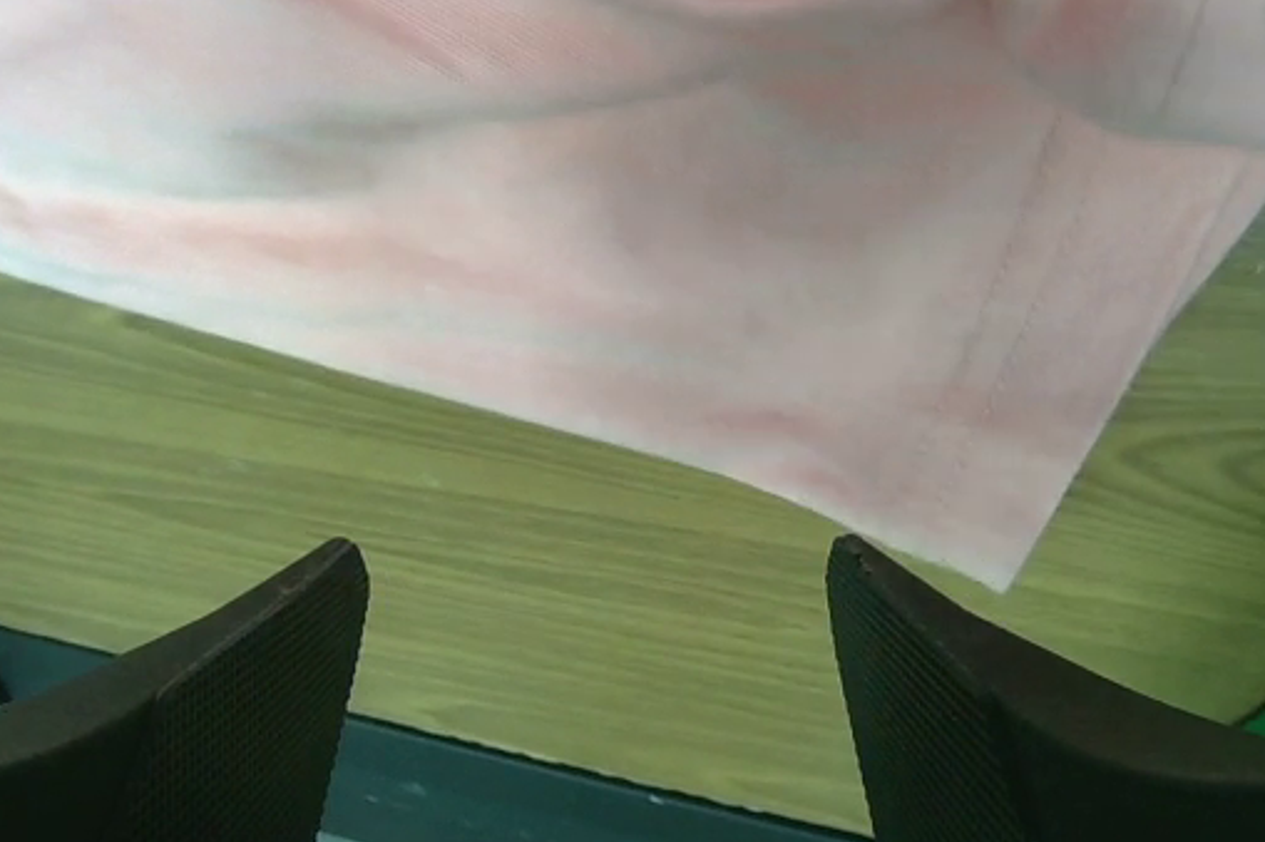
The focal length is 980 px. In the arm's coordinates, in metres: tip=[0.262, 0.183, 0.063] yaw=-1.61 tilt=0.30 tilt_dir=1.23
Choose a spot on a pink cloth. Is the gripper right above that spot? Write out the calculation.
Pink cloth: at (791, 160)
Spot straight below the gripper: (675, 340)
Error right in the image ≈ 0.017 m
Error up in the image ≈ 0.042 m
Image right, in the arm's axes = (cos(yaw), sin(yaw)) = (cos(-1.61), sin(-1.61)) = (-0.039, -0.999)
Image up, in the arm's axes = (-sin(yaw), cos(yaw)) = (0.999, -0.039)
Move = error right * image right + error up * image up = 0.017 * (-0.039, -0.999) + 0.042 * (0.999, -0.039) = (0.041, -0.019) m
Goal = tip + move = (0.262, 0.183) + (0.041, -0.019) = (0.303, 0.164) m
Distance to move = sqrt(0.041^2 + (-0.019)^2) = 0.045 m
Lined up (within 0.02 m)? 0.045 >= 0.02, so no
